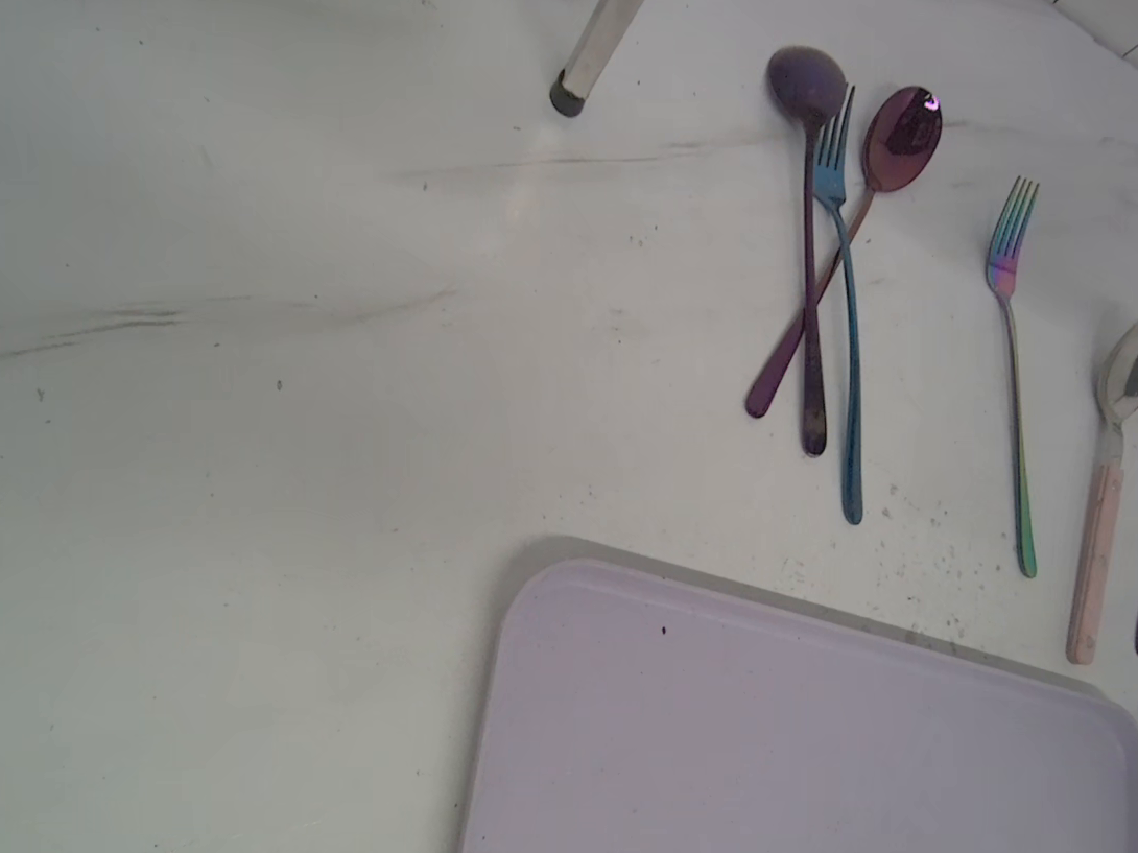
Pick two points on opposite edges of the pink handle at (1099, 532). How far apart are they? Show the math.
Physical size ≈ 12.5 cm
Opposite edges: (1079, 664), (1110, 460)
Size in pixels = √((1110 - 1079)² + (664 - 460)²) = 206 px
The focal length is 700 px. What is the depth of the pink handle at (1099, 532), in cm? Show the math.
Distance from the camera = focal length · physical size / size in pixels = 700 · 12.5 / 206 = 42.5 cm
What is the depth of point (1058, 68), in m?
0.472
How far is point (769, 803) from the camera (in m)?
0.308
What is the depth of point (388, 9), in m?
0.289
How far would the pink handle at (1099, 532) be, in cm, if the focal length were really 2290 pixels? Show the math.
Distance from the camera = focal length · physical size / size in pixels = 2290 · 12.5 / 206 = 139.0 cm
